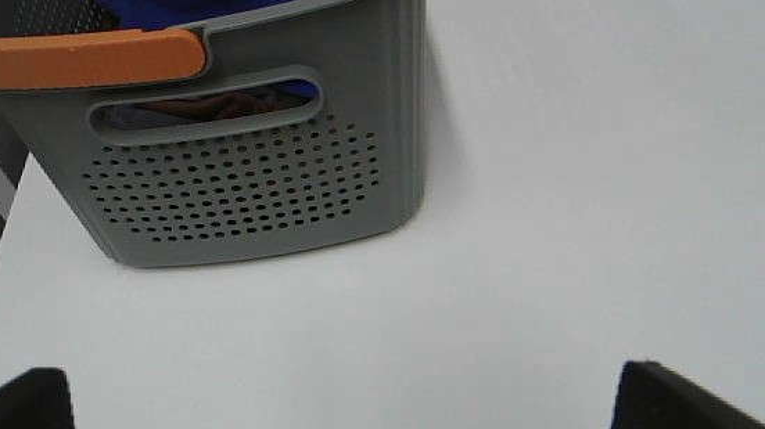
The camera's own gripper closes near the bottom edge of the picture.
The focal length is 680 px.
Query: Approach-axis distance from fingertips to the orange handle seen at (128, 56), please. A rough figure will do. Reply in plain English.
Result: The approach depth from the fingertips to the orange handle seen at (128, 56) is about 22 cm.
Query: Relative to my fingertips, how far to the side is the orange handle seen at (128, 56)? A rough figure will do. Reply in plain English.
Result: The arm's lateral step to align the jaws with the orange handle seen at (128, 56) is 9 cm left.
